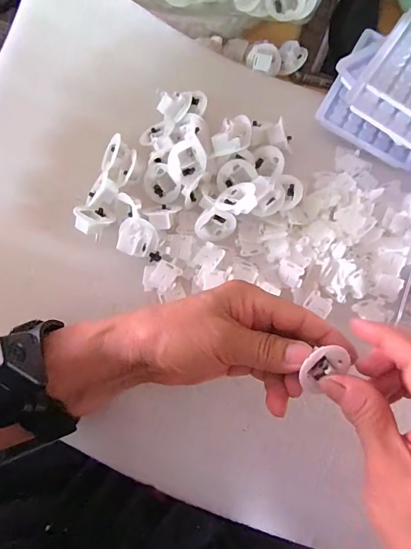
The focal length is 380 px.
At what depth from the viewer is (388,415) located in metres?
0.202

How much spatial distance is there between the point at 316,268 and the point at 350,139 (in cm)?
13.4

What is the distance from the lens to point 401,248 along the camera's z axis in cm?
31.4

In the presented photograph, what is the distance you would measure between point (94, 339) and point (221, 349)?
8.1 centimetres

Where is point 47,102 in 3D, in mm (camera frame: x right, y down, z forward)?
(-134, -145, 319)

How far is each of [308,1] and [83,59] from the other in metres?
0.199

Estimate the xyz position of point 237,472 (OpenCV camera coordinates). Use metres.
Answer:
(0.023, 0.143, 0.274)

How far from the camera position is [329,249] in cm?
30.5

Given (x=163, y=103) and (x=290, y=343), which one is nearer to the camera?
(x=290, y=343)

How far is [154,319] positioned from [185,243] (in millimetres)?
96

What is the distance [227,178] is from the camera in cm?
31.9

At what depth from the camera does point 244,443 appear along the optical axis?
0.275m

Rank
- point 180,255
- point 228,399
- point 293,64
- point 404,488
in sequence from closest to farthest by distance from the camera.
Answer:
1. point 404,488
2. point 228,399
3. point 180,255
4. point 293,64

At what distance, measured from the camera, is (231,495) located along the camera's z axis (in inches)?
10.72

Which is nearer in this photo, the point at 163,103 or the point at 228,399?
the point at 228,399

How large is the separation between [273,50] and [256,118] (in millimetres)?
79

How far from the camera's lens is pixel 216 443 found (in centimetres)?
27.7

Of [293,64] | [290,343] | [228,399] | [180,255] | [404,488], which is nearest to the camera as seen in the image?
[404,488]

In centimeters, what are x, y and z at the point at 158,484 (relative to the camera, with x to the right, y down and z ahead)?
(-3.5, 15.2, 27.3)

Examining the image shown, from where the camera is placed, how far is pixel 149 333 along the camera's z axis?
0.230 metres

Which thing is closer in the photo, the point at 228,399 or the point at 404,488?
the point at 404,488

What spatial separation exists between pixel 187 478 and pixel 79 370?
0.381 feet

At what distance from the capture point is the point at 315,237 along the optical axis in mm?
305
